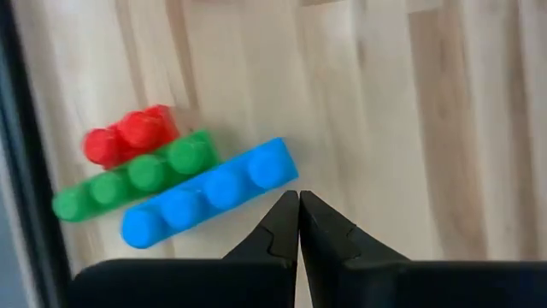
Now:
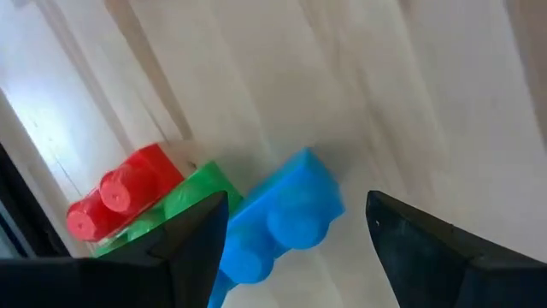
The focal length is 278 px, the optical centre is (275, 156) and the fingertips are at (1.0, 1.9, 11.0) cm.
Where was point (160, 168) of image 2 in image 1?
[168, 124]
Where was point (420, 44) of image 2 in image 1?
[367, 87]
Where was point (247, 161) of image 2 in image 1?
[233, 135]
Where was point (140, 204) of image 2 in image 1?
[149, 144]
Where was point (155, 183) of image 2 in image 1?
[161, 133]
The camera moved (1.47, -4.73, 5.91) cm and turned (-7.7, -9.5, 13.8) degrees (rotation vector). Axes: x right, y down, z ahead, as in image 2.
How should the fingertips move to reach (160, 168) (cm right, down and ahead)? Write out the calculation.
Same point in image 1: (168, 124)
Lens distortion: small
With the camera's turn undone = (168, 124) rotated by (7.7, 9.5, -13.8) degrees = (208, 109)
Parallax in y = 109 − 168 = -59 px
Pixels from centre = 109 − 156 = -47 px
Depth = (focal length × move down − pixels from centre × move ahead) / parallax = (278 × (-4.73) − (-47) × 5.91) / (-59) = (-1314.94 − (-277.77)) / (-59) = -1037.17 / (-59) = 17.6 cm
Right of the camera = (x − centre x) × depth / focal length = (160 − 275) × 17.6 / 278 = -7.3 cm
Down from the camera = (y − centre y) × depth / focal length = (168 − 156) × 17.6 / 278 = 0.8 cm
Offset = (right, down, depth) − fingertips = (-7.3, 0.8, 17.6) − (1.0, 1.9, 11.0) = (-8.3, -1.1, 6.6) cm
Between the fingers? no
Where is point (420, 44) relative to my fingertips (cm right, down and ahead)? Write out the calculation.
Same point in image 1: (367, 87)
Lens distortion: small
With the camera's turn undone = (367, 87) rotated by (7.7, 9.5, -13.8) degrees = (401, 11)
Parallax in y = 11 − 44 = -33 px
Pixels from centre = 11 − 156 = -145 px
Depth = (focal length × move down − pixels from centre × move ahead) / parallax = (278 × (-4.73) − (-145) × 5.91) / (-33) = (-1314.94 − (-856.95)) / (-33) = -457.99 / (-33) = 13.9 cm
Right of the camera = (x − centre x) × depth / focal length = (420 − 275) × 13.9 / 278 = 7.2 cm
Down from the camera = (y − centre y) × depth / focal length = (44 − 156) × 13.9 / 278 = -5.6 cm
Offset = (right, down, depth) − fingertips = (7.2, -5.6, 13.9) − (1.0, 1.9, 11.0) = (6.2, -7.5, 2.9) cm
Between the fingers? no
